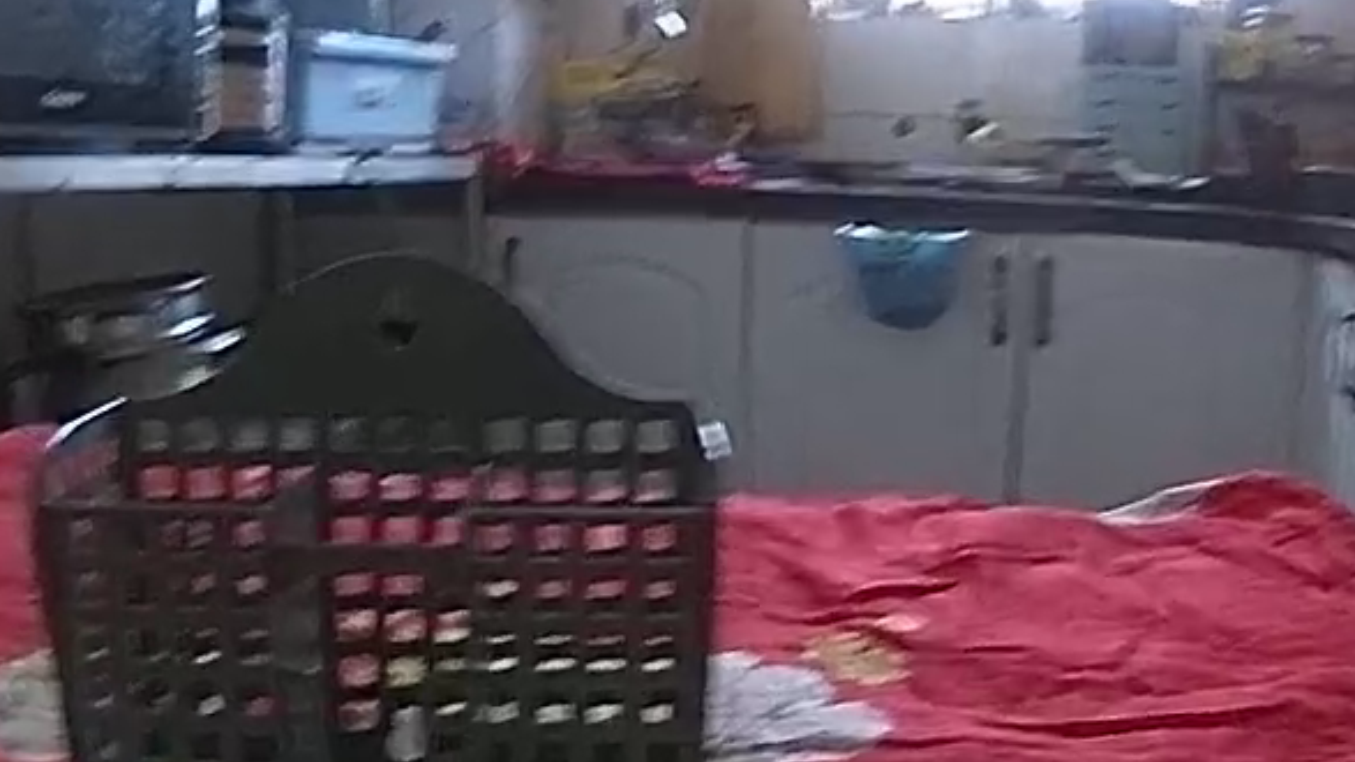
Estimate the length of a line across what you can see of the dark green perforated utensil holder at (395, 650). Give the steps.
Physical span ≈ 17.3 cm
Opposite edges: (36, 536), (715, 591)
Apparent span = √((715 - 36)² + (591 - 536)²) = 681 px
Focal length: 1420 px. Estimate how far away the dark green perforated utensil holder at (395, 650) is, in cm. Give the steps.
Distance from the camera = focal length · physical span / apparent span = 1420 · 17.3 / 681 = 36.1 cm
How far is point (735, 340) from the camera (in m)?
2.114
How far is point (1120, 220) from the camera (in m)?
1.886
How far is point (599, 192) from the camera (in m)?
2.141
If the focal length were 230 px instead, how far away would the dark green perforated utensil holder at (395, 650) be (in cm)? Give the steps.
Distance from the camera = focal length · physical span / apparent span = 230 · 17.3 / 681 = 5.8 cm
